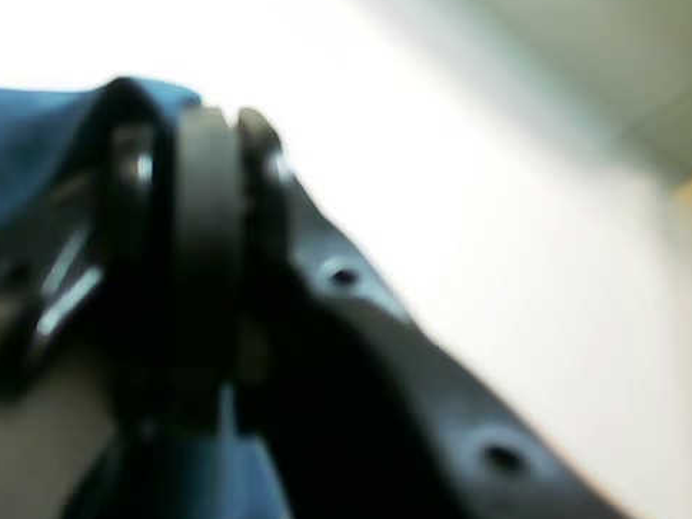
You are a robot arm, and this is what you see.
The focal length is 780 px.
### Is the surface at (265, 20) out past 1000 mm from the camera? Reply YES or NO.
NO.

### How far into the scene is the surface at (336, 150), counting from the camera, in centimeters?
53.2 cm.

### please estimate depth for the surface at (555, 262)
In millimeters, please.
643 mm.

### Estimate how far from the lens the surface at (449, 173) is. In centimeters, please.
60.8 cm.

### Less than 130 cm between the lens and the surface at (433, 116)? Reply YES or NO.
YES.

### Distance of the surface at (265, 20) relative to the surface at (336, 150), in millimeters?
113 mm.

